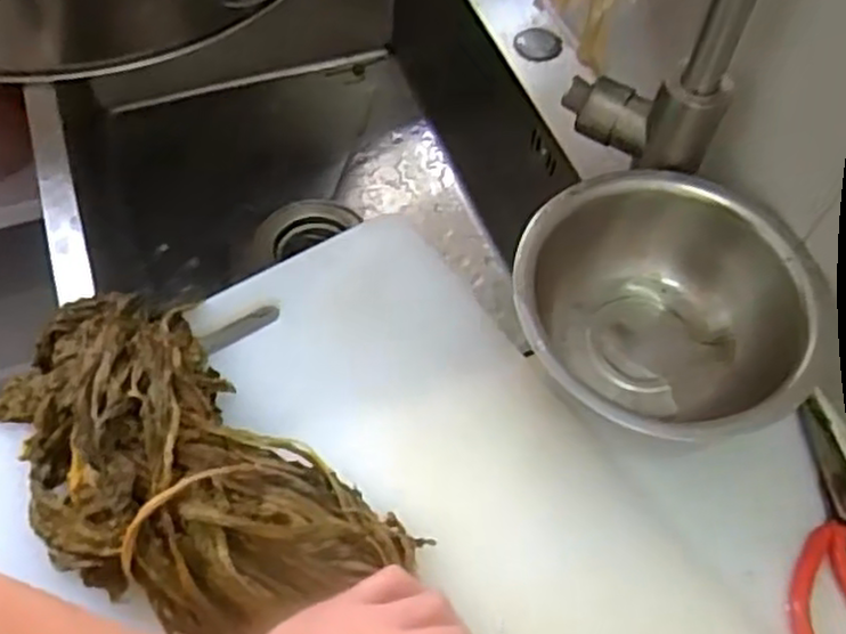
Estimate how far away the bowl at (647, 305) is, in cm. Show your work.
Edges: (515, 305), (819, 305)
Real size ≈ 18.6 cm
Size in pixels = 819 - 515 = 304 px
Focal length ≈ 810 px
Distance = focal length * real size / size in pixels = 810 * 18.6 / 304 = 49.6 cm
